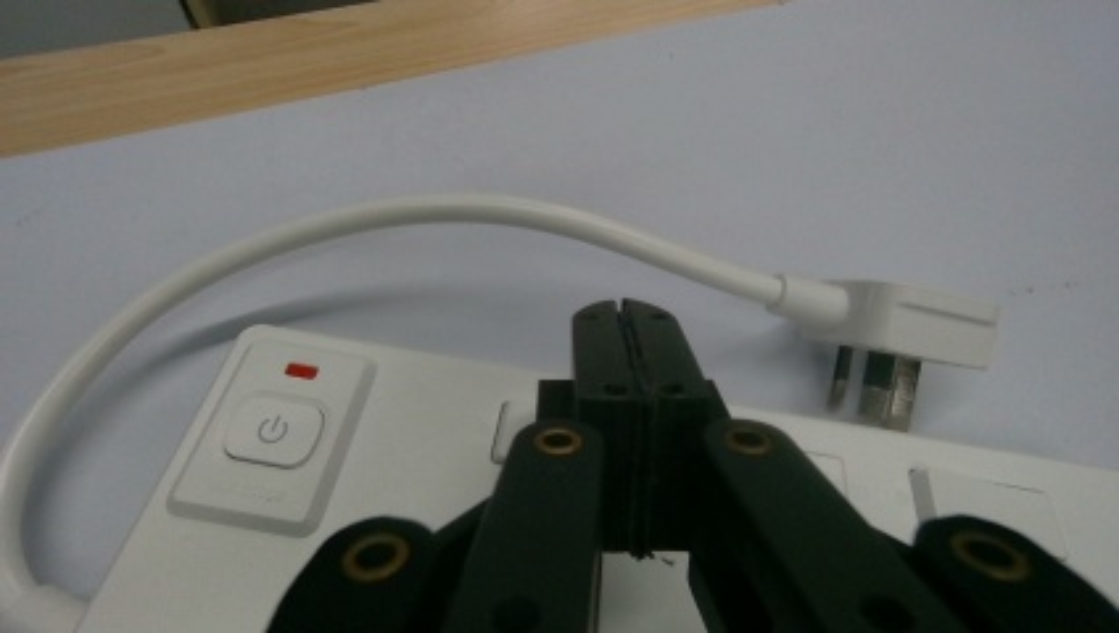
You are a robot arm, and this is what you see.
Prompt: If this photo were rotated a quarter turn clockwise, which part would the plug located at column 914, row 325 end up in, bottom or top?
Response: bottom

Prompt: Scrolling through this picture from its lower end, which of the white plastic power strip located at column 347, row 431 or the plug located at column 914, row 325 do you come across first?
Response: the white plastic power strip

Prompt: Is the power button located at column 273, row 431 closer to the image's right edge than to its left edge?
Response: no

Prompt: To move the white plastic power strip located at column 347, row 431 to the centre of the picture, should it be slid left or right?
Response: right

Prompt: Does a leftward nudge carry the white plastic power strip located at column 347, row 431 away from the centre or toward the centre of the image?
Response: away from the centre

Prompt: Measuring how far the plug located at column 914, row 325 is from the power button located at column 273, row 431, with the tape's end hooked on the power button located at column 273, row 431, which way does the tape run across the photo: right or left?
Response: right

